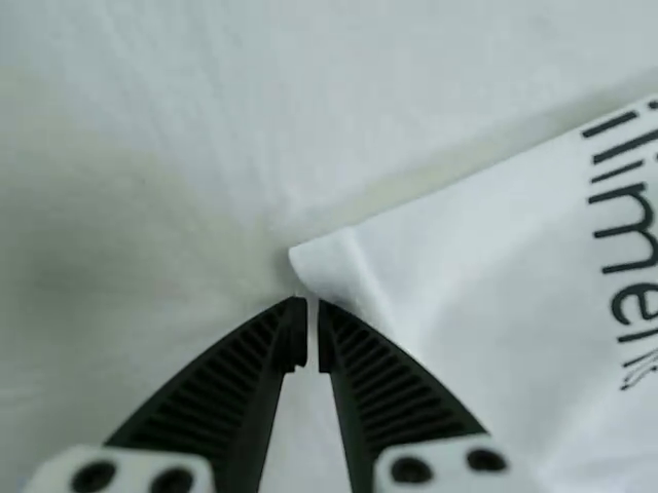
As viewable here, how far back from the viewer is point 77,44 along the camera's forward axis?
0.343 feet

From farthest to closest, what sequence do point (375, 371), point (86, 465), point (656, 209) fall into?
point (656, 209) → point (375, 371) → point (86, 465)

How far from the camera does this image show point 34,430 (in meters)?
0.154

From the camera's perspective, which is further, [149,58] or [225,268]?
[225,268]

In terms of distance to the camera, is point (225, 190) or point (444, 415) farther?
point (225, 190)

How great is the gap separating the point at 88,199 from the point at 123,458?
73mm

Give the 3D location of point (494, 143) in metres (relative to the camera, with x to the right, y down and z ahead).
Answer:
(0.044, -0.028, 0.126)

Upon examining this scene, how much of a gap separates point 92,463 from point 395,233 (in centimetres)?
9.3

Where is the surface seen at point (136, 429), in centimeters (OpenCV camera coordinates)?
(-3.5, 3.3, 8.4)

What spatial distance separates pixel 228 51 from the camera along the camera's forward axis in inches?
4.22

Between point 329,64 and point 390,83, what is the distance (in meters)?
0.016

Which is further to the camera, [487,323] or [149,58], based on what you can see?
[487,323]

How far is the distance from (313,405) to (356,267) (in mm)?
51

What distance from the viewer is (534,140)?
0.126 metres

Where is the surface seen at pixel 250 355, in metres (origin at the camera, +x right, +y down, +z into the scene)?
(-0.018, 0.025, 0.107)

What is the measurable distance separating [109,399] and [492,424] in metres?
0.129

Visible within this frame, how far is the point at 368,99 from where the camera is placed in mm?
118

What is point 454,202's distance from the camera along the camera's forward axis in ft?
0.442

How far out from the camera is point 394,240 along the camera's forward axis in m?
0.136

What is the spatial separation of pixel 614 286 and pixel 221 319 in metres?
0.120

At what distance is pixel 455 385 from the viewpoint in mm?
158

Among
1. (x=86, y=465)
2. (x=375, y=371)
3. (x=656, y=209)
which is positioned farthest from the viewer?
(x=656, y=209)

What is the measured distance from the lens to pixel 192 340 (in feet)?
0.470
